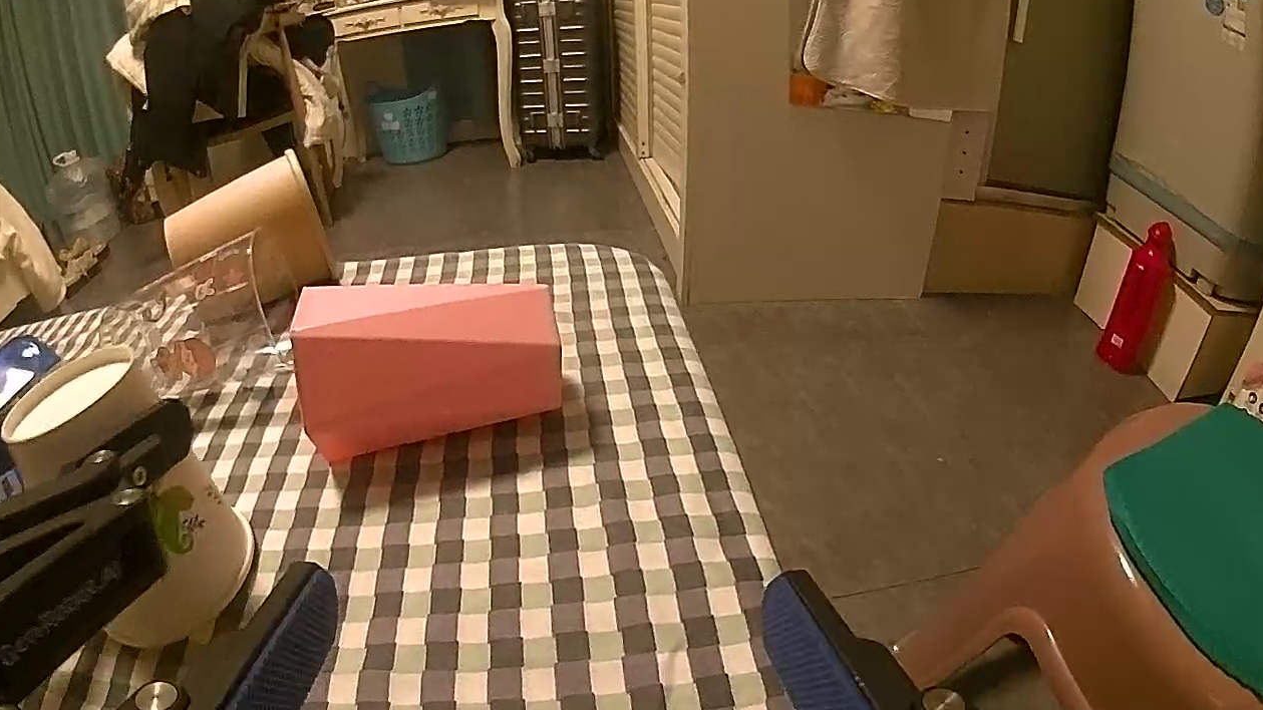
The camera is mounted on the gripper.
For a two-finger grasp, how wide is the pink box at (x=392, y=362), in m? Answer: 0.056 meters
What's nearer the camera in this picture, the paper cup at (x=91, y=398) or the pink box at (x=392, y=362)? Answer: The paper cup
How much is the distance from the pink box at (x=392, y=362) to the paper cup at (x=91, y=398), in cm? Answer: 10.4 centimeters
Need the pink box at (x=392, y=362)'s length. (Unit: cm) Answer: 9.5 centimeters
